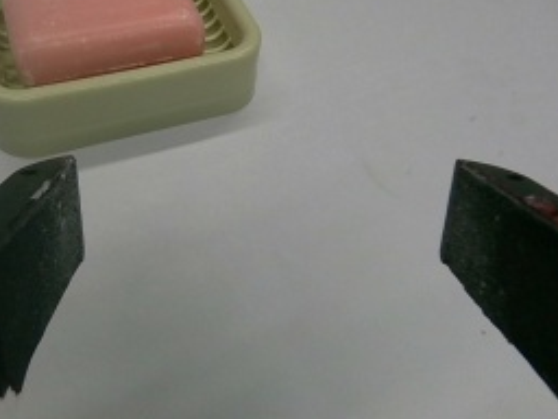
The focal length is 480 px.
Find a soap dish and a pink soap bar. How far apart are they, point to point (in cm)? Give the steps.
Soap dish: pixel (46, 118), depth ≈ 18.5 cm
Pink soap bar: pixel (101, 18), depth ≈ 18.7 cm
Gap in the image plane ≈ 4.5 cm
Depth gap = 18.7 - 18.5 = 0.2 cm
Total distance = sqrt(gap in the image plane^2 + depth gap^2) = sqrt(4.5^2 + 0.2^2) = 4.5 cm
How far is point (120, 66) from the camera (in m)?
0.192
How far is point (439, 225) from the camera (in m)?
0.200
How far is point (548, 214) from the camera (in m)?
0.072
